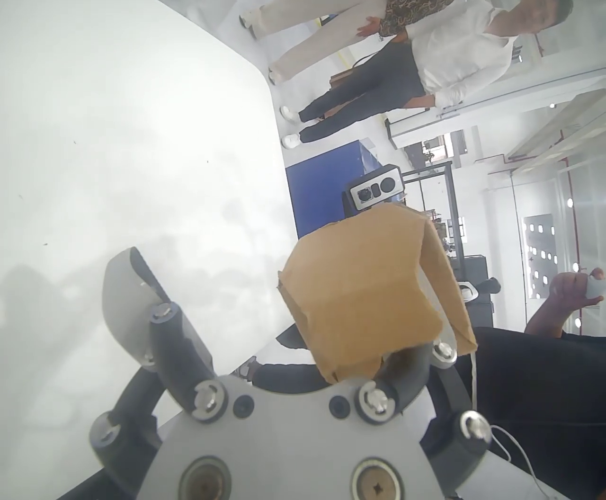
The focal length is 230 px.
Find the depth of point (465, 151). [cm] Around 517.3 cm.
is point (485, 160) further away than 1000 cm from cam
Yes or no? No.
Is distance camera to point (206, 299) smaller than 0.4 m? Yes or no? Yes.
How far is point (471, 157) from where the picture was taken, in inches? It's 207.9 in away.
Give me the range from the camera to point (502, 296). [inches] The depth is 196.7 in.
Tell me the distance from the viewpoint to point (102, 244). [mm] The camera is 237 mm from point (102, 244).
